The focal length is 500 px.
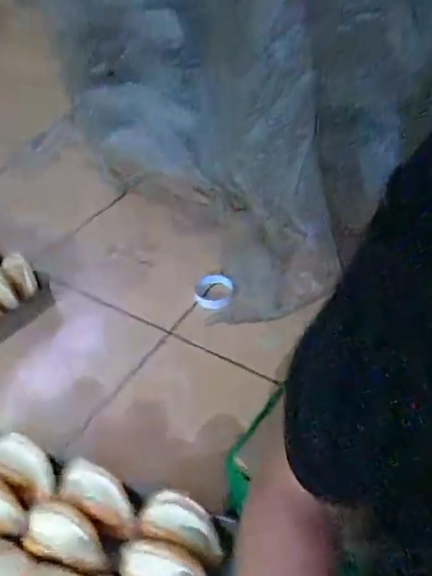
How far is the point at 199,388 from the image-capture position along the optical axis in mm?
846

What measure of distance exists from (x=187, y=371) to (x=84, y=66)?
2.152 feet

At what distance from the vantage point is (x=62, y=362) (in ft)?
3.384

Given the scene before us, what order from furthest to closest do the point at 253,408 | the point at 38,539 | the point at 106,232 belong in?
the point at 106,232 > the point at 253,408 > the point at 38,539

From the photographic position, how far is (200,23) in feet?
3.107

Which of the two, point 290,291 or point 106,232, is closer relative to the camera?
point 290,291

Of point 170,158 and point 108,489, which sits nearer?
point 108,489

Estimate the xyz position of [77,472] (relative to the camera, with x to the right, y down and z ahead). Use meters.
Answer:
(-0.186, 0.249, 0.670)

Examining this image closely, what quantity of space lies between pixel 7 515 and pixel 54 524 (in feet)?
0.231

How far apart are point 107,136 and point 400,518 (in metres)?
1.186

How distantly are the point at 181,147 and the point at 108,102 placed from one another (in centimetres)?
23.0

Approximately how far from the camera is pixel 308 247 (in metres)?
1.033

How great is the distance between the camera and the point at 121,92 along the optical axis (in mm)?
1133

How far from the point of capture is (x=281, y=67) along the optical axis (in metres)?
0.845

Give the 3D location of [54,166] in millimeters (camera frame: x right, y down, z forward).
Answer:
(-493, -372, 1523)

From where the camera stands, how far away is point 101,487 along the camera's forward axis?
0.670 m

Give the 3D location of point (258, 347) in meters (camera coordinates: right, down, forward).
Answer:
(0.077, 0.109, 0.911)

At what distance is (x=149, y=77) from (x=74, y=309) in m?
0.515

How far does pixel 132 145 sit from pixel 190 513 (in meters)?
0.989

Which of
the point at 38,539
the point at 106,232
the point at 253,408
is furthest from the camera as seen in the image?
the point at 106,232

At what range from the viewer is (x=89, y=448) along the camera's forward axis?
29.55 inches

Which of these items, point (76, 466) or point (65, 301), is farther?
point (65, 301)

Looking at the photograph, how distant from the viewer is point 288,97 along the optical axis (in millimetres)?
905
